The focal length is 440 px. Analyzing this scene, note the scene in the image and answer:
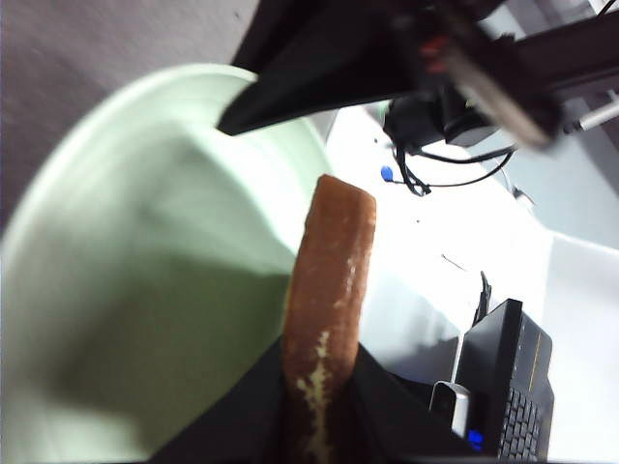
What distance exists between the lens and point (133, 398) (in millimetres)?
140

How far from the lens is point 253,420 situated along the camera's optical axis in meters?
0.076

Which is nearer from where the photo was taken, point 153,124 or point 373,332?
point 153,124

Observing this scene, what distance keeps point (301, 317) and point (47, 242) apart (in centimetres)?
7.2

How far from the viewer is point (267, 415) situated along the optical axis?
0.259 ft

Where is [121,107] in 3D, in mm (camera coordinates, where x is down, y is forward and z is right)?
(-30, 106, -47)

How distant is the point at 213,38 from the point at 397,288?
0.993ft

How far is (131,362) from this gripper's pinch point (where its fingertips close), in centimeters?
6.4

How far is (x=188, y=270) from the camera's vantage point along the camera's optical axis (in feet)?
0.537

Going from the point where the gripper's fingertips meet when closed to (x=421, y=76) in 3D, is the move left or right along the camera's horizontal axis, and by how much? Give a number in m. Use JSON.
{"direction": "right", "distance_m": 0.034}

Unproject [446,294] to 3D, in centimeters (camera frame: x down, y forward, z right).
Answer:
(7.4, 52.3, 15.4)

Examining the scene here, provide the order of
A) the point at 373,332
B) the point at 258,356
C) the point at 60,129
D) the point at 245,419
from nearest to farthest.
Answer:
the point at 245,419
the point at 258,356
the point at 60,129
the point at 373,332

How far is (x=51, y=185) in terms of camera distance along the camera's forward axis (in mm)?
99

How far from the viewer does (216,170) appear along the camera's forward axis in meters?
0.170

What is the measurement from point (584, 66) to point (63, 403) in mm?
219

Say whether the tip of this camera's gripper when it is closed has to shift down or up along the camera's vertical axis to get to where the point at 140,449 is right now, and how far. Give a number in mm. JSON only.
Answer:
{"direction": "down", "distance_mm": 38}

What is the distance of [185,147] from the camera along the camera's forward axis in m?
0.152

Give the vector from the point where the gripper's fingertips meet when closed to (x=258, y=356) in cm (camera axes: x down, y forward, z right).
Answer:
(2.2, 6.0, -2.5)

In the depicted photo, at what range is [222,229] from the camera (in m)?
0.176

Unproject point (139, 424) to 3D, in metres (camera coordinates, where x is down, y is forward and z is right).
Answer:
(0.061, 0.140, -0.056)

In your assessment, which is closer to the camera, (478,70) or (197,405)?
(478,70)

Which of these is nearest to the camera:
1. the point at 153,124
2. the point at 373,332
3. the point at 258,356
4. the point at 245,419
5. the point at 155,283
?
the point at 245,419

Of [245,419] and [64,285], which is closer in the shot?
[245,419]

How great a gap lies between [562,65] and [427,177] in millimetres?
342

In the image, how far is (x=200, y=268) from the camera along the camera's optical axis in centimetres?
16.8

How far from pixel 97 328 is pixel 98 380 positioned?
1.5cm

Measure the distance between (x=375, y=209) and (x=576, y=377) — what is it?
25.85 inches
